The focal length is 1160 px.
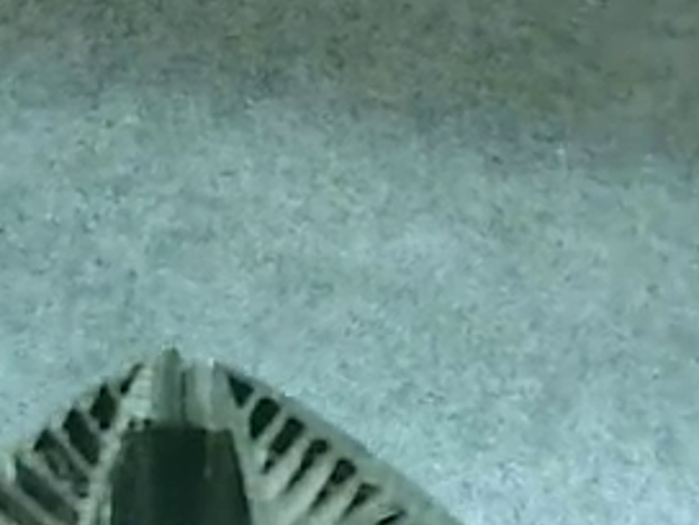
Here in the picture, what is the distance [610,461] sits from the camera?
41.2 centimetres

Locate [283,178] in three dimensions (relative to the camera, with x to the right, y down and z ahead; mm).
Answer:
(-23, -30, 408)

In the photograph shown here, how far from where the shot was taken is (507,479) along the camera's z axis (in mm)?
396

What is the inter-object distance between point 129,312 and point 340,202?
0.289 ft

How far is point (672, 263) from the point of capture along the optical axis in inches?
17.84

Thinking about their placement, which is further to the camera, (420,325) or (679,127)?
(679,127)

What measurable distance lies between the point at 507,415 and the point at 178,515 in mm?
293

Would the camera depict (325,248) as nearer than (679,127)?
Yes

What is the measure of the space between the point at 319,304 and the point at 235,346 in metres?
0.034

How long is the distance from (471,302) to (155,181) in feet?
0.393

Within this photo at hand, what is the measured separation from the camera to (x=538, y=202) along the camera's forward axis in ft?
1.454

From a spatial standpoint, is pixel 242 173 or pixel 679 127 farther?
pixel 679 127

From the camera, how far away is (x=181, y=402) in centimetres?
12.5

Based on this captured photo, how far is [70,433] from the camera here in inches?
4.63

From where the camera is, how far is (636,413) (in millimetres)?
423

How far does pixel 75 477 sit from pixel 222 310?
27.3 centimetres

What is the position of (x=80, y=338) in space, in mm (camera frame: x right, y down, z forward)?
(-84, 24, 362)

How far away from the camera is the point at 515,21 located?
47.2 centimetres

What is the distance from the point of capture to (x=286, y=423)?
11.8 cm

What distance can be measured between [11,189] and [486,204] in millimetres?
173

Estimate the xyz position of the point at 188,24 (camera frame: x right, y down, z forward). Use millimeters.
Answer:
(-59, -87, 418)
